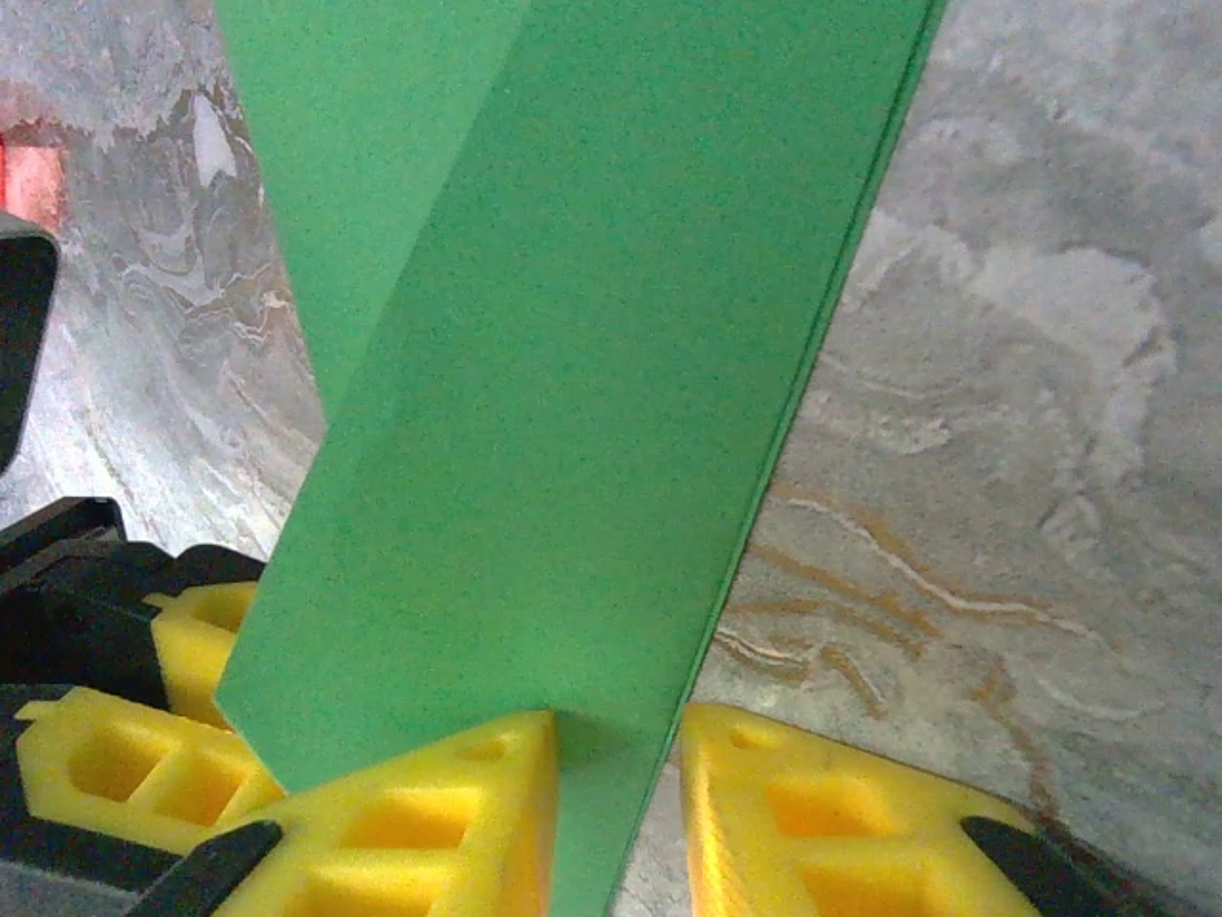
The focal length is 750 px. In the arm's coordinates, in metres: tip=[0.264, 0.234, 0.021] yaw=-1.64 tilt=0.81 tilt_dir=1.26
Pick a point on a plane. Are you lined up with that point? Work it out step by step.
Plane: pixel (575, 383)
Where the gripper would land, going straight down: (645, 726)
Offset right in the image ≈ -0.007 m
Offset up in the image ≈ 0.045 m
Image right, in the arm's axes = (cos(yaw), sin(yaw)) = (cos(-1.64), sin(-1.64)) = (-0.069, -0.998)
Image up, in the arm's axes = (-sin(yaw), cos(yaw)) = (0.998, -0.069)
Move = offset right × image right + offset up × image up = -0.007 × (-0.069, -0.998) + 0.045 × (0.998, -0.069) = (0.045, 0.004) m
Goal = tip + move = (0.264, 0.234) + (0.045, 0.004) = (0.309, 0.238) m
Distance to move = √(0.045² + 0.004²) = 0.045 m
Lined up (within 0.02 m)? 0.045 ≥ 0.02, so no
